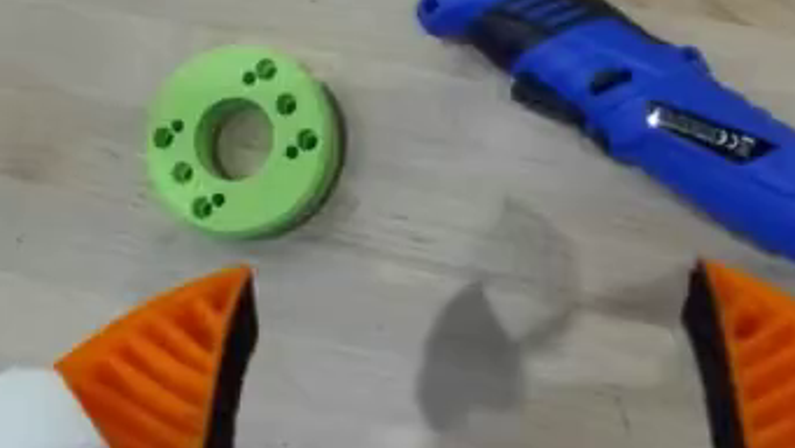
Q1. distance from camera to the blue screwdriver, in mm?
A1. 342 mm

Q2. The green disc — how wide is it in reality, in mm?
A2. 92 mm

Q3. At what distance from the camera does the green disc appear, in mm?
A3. 389 mm

